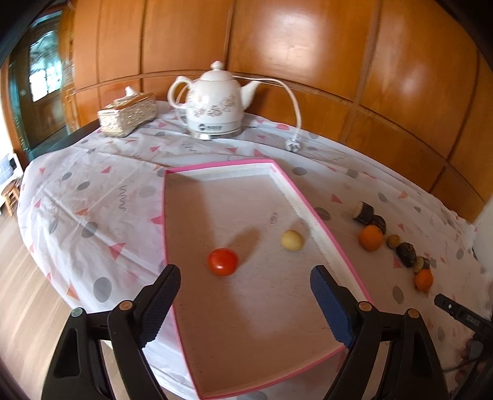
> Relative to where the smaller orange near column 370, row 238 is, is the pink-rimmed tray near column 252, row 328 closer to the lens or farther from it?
closer
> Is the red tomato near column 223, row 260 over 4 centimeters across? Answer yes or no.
No.
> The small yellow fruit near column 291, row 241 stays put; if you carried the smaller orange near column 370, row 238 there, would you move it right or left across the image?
left
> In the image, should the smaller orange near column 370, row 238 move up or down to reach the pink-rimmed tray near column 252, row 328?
down
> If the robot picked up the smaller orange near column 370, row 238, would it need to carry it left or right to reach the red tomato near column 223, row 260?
left
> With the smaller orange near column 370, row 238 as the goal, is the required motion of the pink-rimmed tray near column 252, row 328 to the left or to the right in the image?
right
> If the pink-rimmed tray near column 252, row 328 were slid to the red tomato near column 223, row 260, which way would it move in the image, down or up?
up
